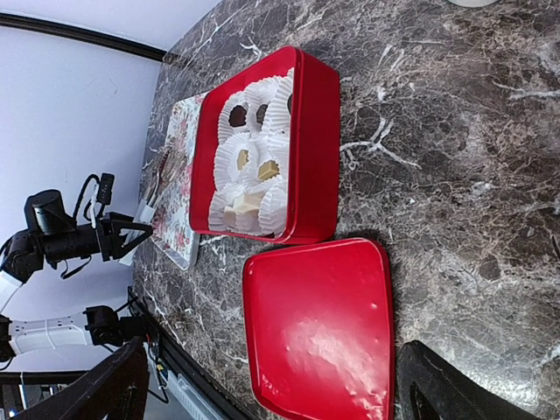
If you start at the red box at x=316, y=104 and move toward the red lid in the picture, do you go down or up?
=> down
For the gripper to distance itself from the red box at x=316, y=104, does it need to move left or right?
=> left
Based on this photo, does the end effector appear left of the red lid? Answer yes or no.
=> yes
